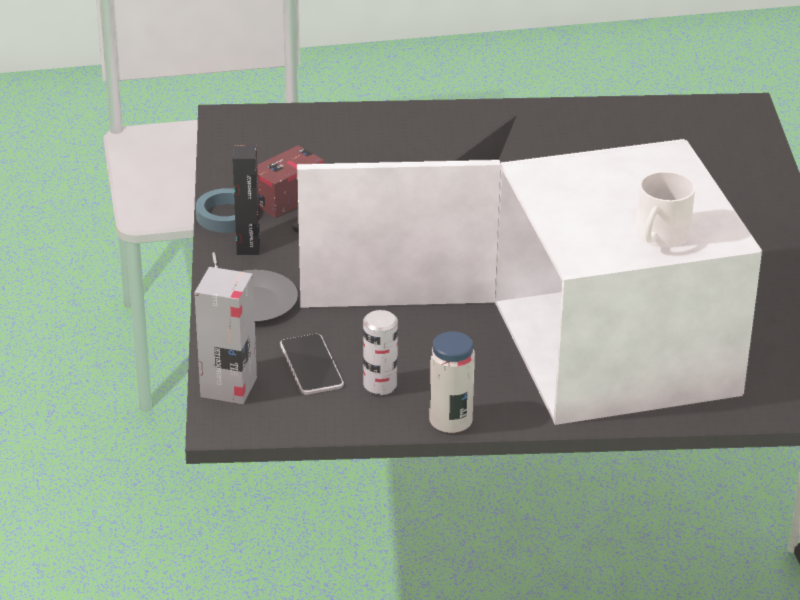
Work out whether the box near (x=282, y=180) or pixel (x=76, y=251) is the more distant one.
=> pixel (x=76, y=251)
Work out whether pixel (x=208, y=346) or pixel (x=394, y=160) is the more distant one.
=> pixel (x=394, y=160)
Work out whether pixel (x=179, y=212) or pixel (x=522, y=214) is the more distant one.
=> pixel (x=179, y=212)
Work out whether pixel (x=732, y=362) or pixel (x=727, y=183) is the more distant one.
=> pixel (x=727, y=183)
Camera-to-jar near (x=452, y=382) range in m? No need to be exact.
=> 3.3
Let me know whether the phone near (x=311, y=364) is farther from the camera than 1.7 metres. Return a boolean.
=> true
